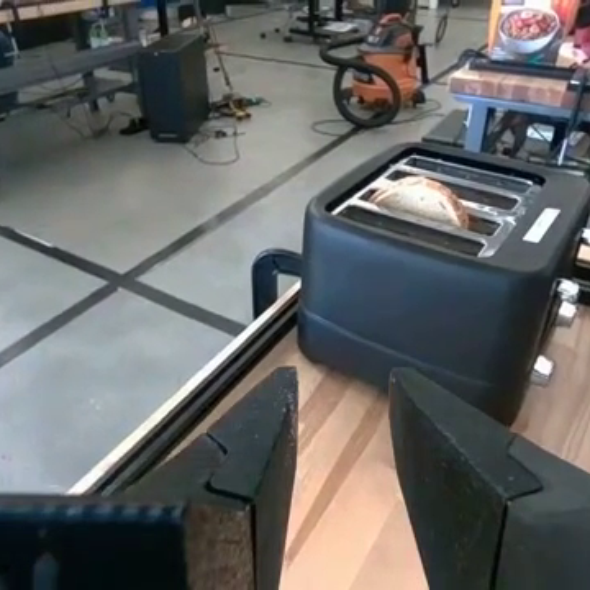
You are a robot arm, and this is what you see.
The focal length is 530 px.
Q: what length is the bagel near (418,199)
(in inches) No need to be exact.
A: About 3 inches
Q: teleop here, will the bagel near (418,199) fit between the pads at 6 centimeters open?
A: Yes
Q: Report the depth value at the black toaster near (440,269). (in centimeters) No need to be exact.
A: About 41 centimeters
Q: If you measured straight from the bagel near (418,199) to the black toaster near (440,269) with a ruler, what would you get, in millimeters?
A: About 100 millimeters
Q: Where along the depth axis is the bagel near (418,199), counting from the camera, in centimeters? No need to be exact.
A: About 48 centimeters
